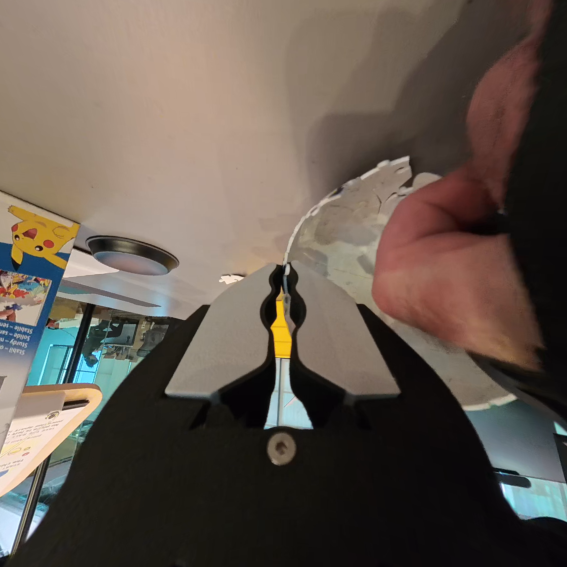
<question>is the point at 51,376 nearer to camera compared to the point at 13,505
Answer yes or no.</question>
<answer>No</answer>
<question>How far is the point at 21,142 from where the picture was taken?</question>
<answer>129 mm</answer>
<question>What's the z-distance of the point at 15,78 from the camera?</question>
<answer>98 mm</answer>
<question>which of the point at 526,80 and the point at 479,433 does the camera see from farther away</question>
<answer>The point at 479,433</answer>
<question>How far off is the point at 245,354 from whoever took this picture?</question>
<answer>74 mm</answer>
